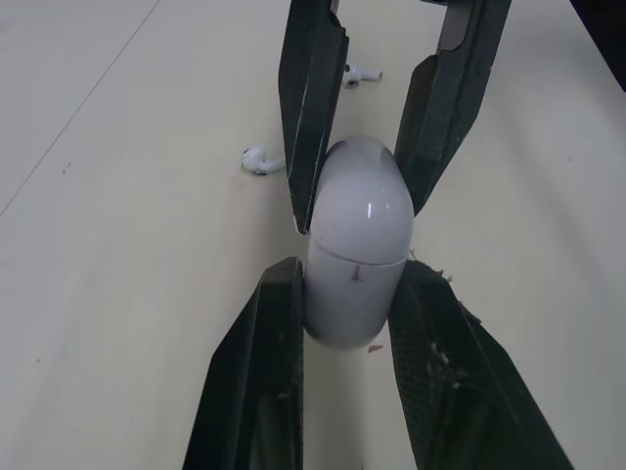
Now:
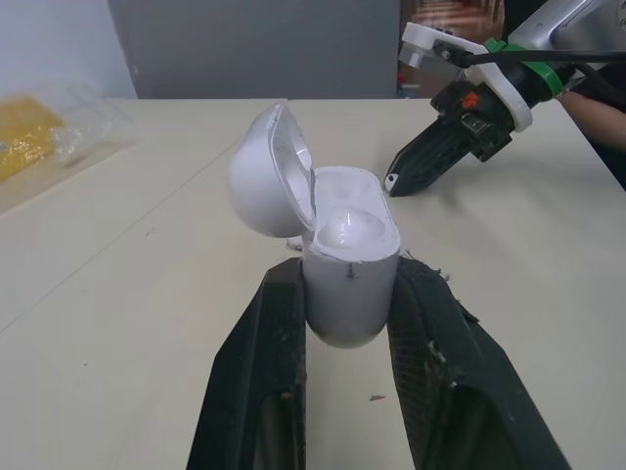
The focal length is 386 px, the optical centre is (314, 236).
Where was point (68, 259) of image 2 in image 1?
out of view
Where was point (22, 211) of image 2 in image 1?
out of view
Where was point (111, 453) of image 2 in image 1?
[95, 413]
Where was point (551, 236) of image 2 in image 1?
[510, 101]
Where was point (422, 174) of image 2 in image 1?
moved
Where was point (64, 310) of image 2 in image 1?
out of view
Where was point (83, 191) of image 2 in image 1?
out of view
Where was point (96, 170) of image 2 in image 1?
out of view
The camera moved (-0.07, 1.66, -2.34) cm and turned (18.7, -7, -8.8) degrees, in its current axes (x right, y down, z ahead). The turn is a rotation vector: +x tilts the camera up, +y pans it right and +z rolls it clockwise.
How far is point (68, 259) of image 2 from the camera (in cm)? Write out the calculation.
In image 1: out of view, so can't triangulate
Depth ≈ 29.7 cm
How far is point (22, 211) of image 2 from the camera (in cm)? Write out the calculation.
In image 1: out of view, so can't triangulate
Depth ≈ 37.4 cm
